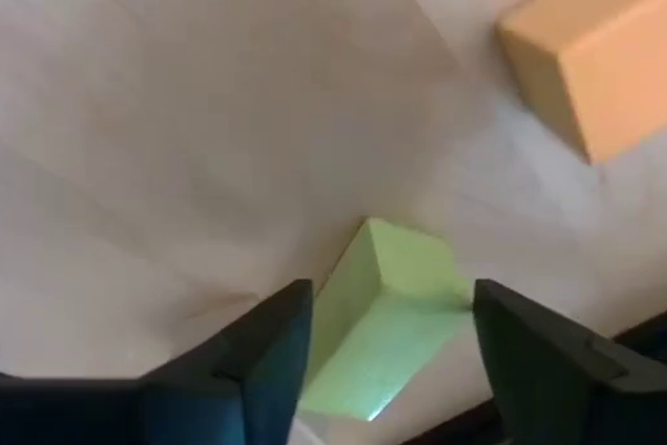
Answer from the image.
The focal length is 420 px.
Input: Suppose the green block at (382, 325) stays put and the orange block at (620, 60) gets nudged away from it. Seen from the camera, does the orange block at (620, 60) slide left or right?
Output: right
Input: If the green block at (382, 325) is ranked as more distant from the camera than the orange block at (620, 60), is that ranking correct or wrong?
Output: correct
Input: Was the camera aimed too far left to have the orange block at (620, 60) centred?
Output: yes
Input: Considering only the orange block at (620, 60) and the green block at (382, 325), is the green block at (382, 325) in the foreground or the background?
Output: the background
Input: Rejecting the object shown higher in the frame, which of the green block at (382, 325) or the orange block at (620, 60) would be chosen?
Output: the green block
